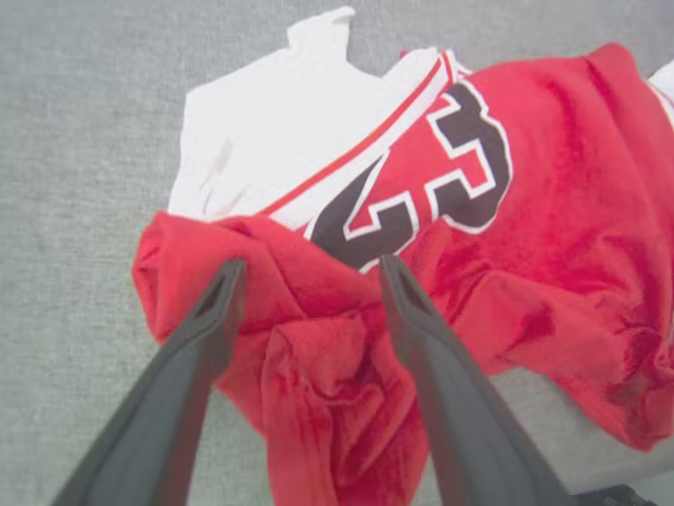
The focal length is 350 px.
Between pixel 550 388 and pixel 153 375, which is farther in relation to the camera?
pixel 550 388

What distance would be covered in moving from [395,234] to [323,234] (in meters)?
0.028

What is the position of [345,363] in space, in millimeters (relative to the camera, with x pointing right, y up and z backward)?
(3, -39, -122)

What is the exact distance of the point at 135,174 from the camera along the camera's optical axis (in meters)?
0.147

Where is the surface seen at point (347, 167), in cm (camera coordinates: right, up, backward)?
(0.4, 3.2, -13.0)

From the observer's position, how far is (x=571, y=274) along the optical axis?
6.23 inches

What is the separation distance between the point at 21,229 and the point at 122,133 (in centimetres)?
5.8

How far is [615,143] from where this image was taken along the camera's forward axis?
15.3 cm

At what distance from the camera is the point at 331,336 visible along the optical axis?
0.120 m

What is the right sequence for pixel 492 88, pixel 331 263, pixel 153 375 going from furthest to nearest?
pixel 492 88 → pixel 331 263 → pixel 153 375

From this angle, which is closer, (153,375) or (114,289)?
(153,375)

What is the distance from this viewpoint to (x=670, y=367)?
0.524 feet

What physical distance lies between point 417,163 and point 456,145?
19 mm

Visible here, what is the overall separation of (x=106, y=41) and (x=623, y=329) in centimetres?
28.2

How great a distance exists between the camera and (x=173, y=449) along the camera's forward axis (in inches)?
2.31

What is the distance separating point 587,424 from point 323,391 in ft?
0.479

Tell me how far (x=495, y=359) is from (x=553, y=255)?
0.059 meters

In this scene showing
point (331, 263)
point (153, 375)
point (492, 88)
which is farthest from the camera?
point (492, 88)

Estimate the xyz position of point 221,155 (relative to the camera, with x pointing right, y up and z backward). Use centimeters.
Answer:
(-5.0, 4.2, -14.6)

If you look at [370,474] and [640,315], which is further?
[640,315]

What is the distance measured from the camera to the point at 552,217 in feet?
0.525

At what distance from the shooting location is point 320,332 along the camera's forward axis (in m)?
0.120

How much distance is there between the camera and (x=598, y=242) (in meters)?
0.154
